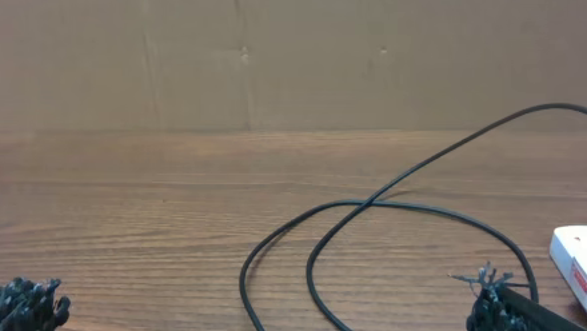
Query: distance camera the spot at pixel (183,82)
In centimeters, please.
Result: 64.1 cm
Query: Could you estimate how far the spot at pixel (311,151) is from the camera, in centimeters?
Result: 58.1 cm
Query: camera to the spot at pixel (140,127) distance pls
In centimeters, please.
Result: 68.7 cm
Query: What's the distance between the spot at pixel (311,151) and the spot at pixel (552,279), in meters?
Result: 0.308 m
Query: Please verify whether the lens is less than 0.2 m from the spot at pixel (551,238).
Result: nope
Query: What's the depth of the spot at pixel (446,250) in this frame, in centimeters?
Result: 39.3 cm
